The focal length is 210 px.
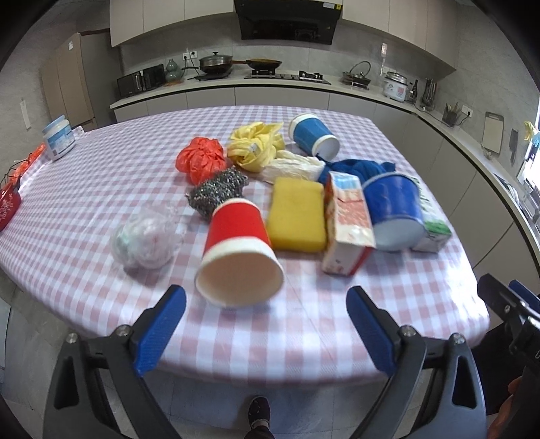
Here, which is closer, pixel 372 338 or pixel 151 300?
pixel 372 338

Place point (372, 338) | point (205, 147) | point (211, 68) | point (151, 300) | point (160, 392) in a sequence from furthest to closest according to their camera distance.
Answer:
point (211, 68), point (160, 392), point (205, 147), point (151, 300), point (372, 338)

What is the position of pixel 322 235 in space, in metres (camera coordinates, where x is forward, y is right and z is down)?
(0.201, 0.059, 0.005)

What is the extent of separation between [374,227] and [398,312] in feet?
0.300

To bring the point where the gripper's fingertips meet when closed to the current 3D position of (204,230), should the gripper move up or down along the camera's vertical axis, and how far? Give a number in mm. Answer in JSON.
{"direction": "up", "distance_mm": 34}

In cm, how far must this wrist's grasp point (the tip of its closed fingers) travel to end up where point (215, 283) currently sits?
4.1

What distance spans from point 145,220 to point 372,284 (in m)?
0.235

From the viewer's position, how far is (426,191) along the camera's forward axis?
24.0 cm

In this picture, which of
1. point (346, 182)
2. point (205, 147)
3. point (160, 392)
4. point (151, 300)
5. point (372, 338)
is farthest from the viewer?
point (160, 392)

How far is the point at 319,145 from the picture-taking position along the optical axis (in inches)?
12.04

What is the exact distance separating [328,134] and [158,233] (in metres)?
0.288

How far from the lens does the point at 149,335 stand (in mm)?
67

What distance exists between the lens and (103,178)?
325 millimetres

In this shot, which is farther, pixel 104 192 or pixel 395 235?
pixel 104 192

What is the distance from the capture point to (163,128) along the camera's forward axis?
474mm

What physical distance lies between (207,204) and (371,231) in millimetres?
167

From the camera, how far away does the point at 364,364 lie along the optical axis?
5.28 inches

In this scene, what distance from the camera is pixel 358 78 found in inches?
55.09

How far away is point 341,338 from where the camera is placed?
15.2 cm

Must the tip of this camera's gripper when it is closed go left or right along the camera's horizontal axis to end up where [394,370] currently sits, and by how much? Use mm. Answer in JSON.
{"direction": "right", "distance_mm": 48}

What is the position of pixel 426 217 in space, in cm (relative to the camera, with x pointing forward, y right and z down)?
(19.6, 20.2, -1.5)

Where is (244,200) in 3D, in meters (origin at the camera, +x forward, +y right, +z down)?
(0.194, -0.018, -0.028)

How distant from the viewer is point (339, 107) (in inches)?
56.83

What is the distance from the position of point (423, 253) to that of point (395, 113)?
6.115 feet

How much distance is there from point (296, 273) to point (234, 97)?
172.0 centimetres

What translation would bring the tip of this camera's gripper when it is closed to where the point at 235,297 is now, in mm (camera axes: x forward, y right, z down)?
(33, -23, 21)

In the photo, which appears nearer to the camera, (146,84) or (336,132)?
(336,132)
